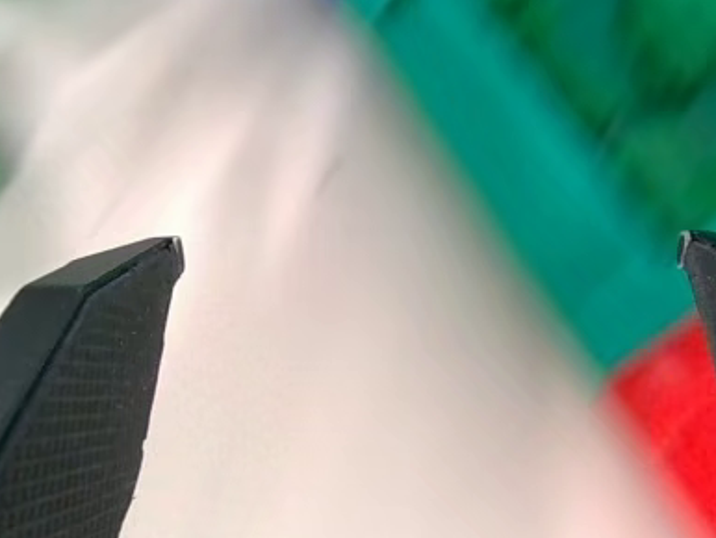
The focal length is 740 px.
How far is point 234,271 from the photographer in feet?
0.658

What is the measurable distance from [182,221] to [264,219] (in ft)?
0.074

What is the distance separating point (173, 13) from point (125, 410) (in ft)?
0.632

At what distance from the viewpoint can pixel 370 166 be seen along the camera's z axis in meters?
0.216

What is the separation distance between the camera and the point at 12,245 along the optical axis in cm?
20.2

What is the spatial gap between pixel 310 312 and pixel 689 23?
0.146 meters

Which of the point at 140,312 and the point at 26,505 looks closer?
the point at 26,505

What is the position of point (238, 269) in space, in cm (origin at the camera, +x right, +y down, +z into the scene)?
(-3.2, 0.0, 20.1)

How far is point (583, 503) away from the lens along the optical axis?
168 millimetres

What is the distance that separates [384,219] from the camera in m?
0.207

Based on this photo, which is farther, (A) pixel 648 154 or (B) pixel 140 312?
(A) pixel 648 154

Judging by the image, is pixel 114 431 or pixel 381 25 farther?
pixel 381 25

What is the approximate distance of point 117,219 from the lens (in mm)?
207

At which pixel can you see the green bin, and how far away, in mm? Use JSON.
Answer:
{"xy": [561, 182], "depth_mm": 155}

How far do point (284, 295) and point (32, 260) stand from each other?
0.068m

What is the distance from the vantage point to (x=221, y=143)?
221mm

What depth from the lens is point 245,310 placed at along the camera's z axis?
0.195m

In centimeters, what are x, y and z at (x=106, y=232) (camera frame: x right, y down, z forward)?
(-6.9, -1.0, 20.5)
